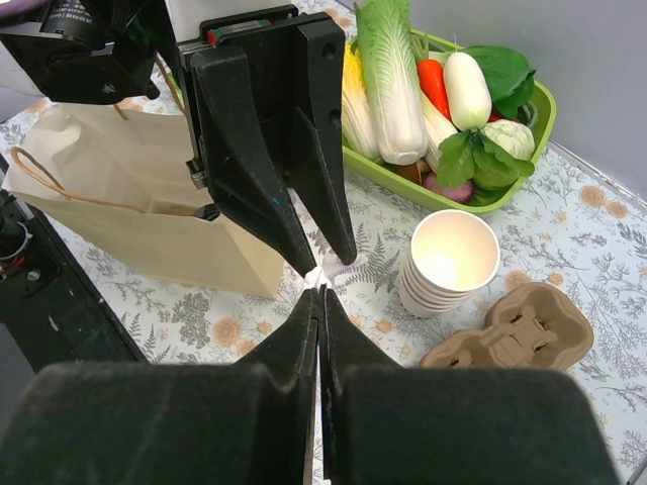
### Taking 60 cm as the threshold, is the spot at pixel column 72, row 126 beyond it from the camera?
no

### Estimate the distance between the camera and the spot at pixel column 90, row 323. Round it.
59 cm

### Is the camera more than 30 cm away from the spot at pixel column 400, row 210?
yes

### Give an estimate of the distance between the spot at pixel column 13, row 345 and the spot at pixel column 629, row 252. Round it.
94 cm

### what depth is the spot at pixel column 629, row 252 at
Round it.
59 cm

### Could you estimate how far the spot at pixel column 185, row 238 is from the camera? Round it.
40 cm

